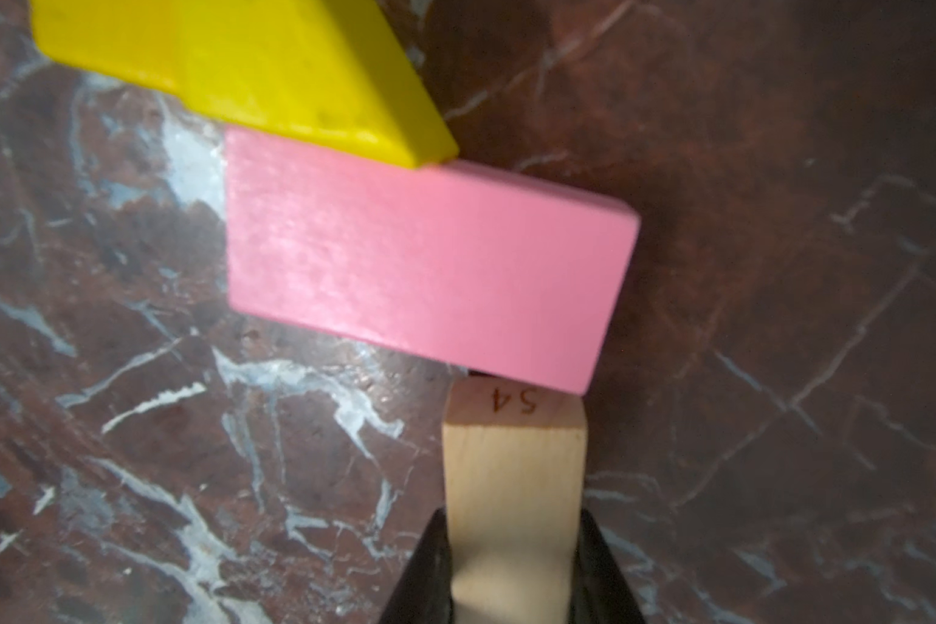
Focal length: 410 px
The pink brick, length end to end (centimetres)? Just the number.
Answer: 6.1
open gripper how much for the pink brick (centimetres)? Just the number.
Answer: 2.9
